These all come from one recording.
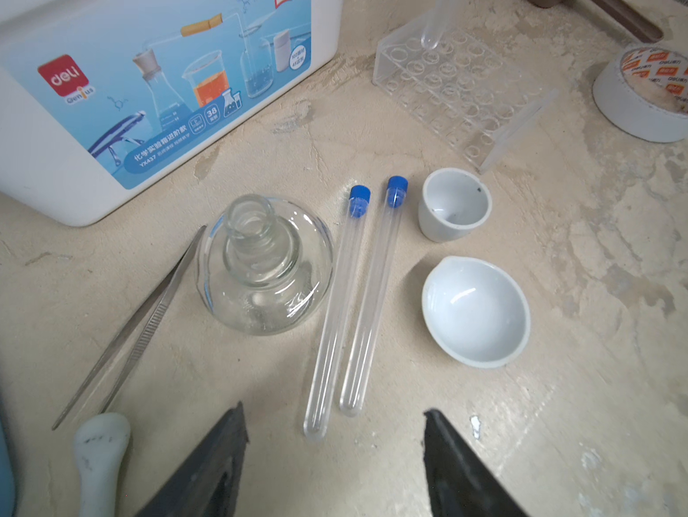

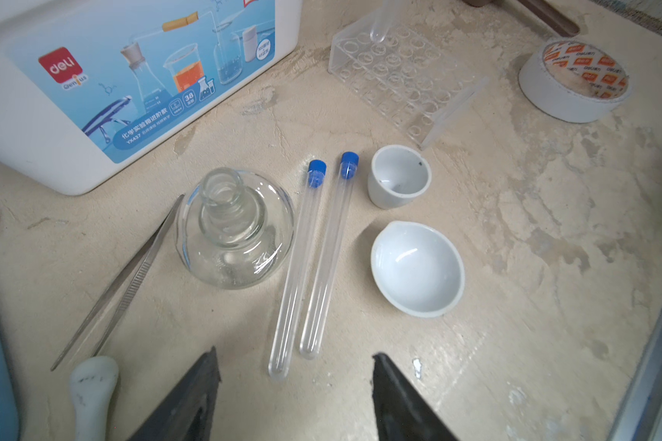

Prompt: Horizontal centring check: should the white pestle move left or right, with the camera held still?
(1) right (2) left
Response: (1)

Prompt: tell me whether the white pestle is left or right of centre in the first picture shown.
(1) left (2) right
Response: (1)

